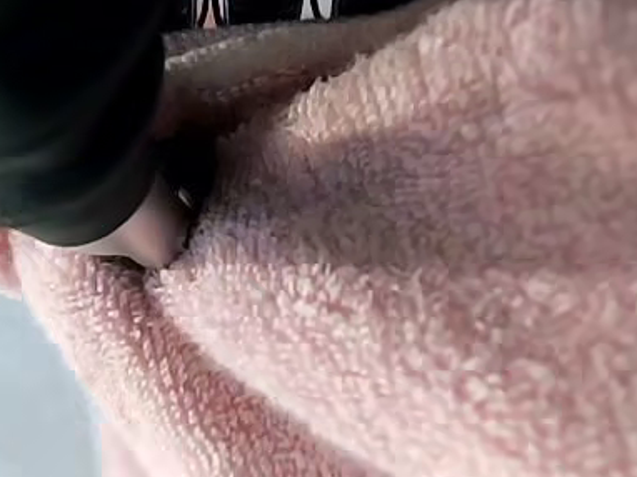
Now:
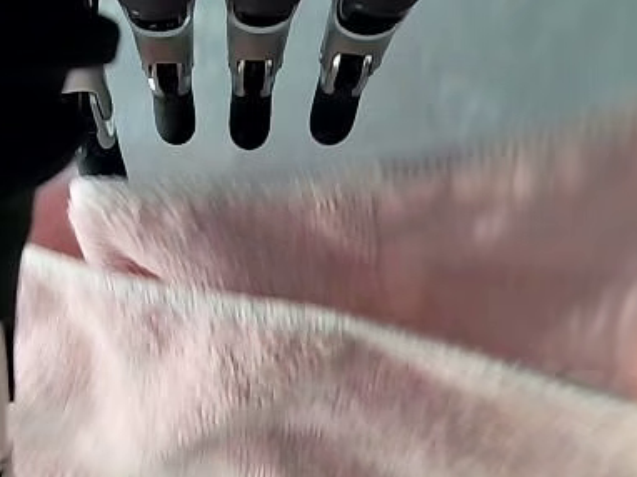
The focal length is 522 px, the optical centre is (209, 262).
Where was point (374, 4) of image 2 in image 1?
on the gripper
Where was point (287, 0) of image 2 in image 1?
on the gripper
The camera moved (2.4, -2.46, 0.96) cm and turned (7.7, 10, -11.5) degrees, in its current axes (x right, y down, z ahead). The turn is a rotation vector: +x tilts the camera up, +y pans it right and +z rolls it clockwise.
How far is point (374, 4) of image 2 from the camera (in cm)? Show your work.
Same point in image 1: it moves with the camera, so can't triangulate
Depth ≈ 11.2 cm
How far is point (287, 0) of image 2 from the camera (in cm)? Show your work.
Same point in image 1: it moves with the camera, so can't triangulate
Depth ≈ 11.7 cm
